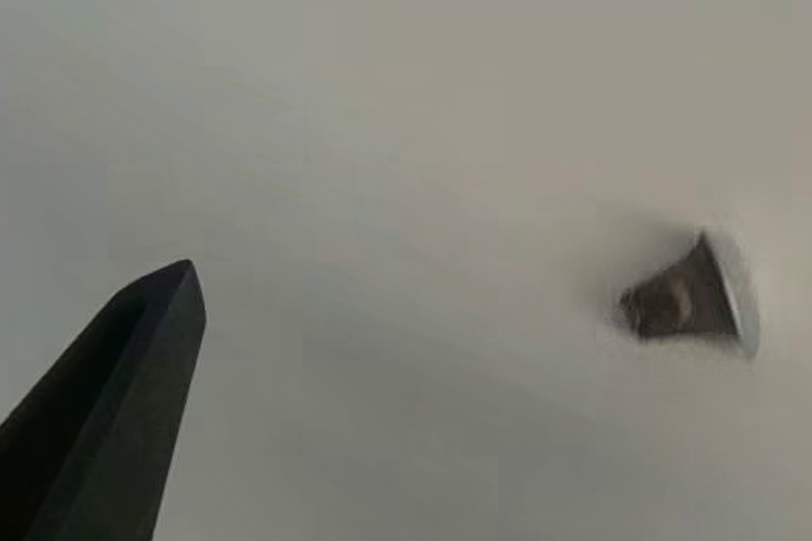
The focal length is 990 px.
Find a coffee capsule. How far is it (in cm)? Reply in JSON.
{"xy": [690, 298], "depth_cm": 23.3}
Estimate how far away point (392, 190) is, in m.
0.258
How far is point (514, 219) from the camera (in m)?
0.257
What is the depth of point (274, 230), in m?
0.259
